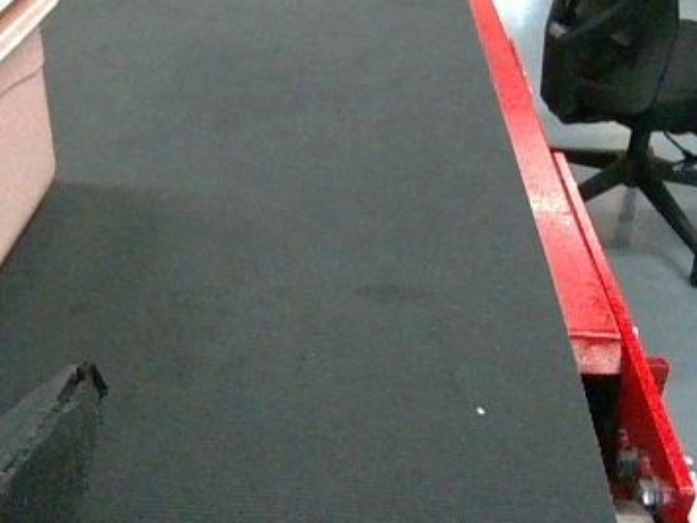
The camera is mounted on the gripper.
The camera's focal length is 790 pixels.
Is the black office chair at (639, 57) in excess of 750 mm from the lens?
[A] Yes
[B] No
[A] Yes
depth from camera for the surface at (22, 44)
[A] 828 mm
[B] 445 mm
[B] 445 mm
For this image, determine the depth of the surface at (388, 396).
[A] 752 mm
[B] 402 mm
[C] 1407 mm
[B] 402 mm
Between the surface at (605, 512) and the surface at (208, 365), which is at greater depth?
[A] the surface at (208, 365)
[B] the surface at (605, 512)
[A] the surface at (208, 365)
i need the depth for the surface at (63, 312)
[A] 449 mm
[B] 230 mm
[A] 449 mm
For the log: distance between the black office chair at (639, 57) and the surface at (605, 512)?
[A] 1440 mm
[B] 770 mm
[A] 1440 mm
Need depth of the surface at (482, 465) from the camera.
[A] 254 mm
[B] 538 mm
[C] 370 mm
[C] 370 mm
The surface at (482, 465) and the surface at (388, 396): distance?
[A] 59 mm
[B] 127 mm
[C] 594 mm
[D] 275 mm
[A] 59 mm
